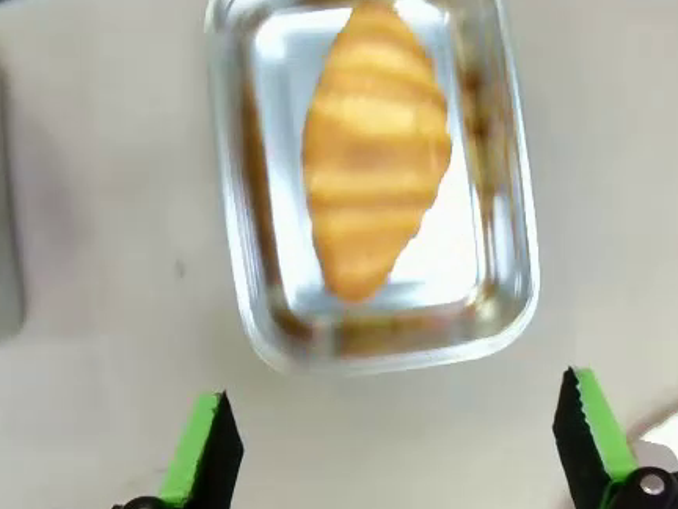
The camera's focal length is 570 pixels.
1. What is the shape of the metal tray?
Rectangular with rounded corners
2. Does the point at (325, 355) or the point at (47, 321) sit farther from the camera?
the point at (47, 321)
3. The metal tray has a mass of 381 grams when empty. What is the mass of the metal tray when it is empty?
The empty metal tray has a mass of 381 grams.
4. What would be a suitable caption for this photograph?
A croissant in a metal tray before an open gripper
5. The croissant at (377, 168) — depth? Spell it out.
twenty-four centimetres
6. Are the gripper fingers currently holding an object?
No, they are not.
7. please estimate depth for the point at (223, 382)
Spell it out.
twenty-nine centimetres
